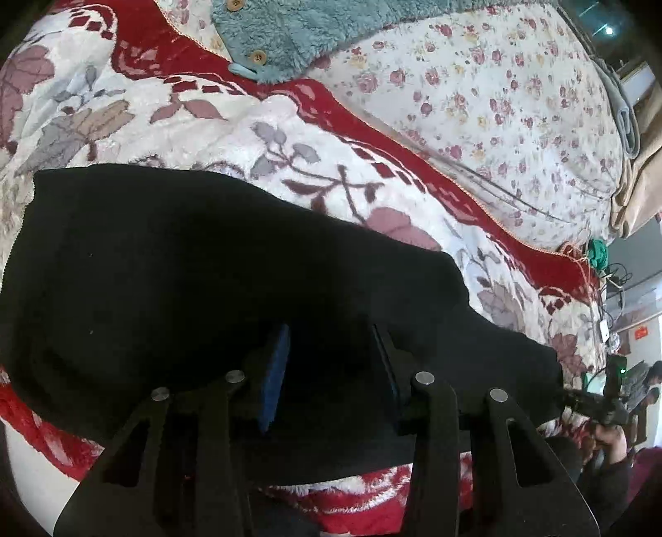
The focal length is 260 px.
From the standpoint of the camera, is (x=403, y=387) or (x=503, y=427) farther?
(x=403, y=387)

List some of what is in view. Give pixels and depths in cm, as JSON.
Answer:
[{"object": "rose-print sheet", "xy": [496, 103], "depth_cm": 31.2}, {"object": "black pants", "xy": [198, 269], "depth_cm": 9.9}]

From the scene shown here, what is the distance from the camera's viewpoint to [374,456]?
4.25 inches

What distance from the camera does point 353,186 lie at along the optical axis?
0.719 feet

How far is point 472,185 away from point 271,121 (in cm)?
38.7

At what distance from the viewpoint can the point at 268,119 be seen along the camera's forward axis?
183 mm

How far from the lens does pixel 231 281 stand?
0.106 metres

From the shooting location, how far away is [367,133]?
0.318 metres

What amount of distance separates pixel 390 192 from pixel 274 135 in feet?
0.421

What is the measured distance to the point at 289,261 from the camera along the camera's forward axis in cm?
12.1

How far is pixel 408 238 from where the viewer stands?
22.4 centimetres

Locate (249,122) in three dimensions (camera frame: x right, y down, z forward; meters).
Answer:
(-0.061, -0.115, 0.168)

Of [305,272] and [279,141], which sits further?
[279,141]

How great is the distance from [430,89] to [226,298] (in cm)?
41.4

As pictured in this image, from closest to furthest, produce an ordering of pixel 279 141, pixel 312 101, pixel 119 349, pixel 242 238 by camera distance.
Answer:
pixel 119 349, pixel 242 238, pixel 279 141, pixel 312 101

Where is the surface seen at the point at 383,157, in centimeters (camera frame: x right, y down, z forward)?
(6.8, -13.9, 28.7)

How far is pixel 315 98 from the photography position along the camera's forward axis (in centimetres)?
27.6

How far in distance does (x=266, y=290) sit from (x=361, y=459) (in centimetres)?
10.2
